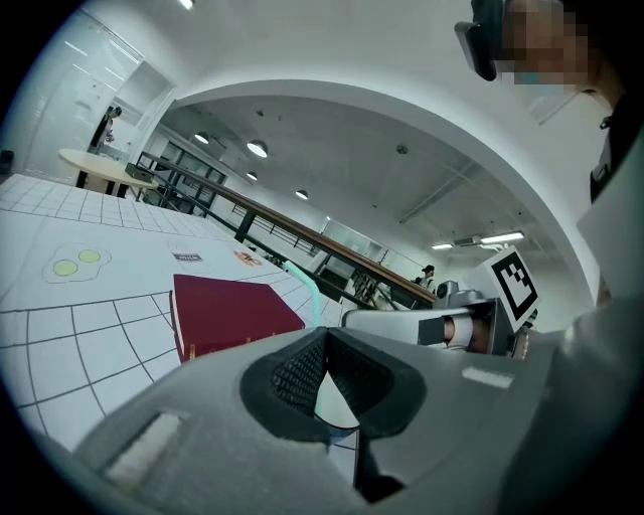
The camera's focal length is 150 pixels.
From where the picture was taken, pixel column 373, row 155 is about 9.8 feet away.
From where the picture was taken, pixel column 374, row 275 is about 2.6 feet away.
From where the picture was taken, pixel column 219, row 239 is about 2.0 feet away.
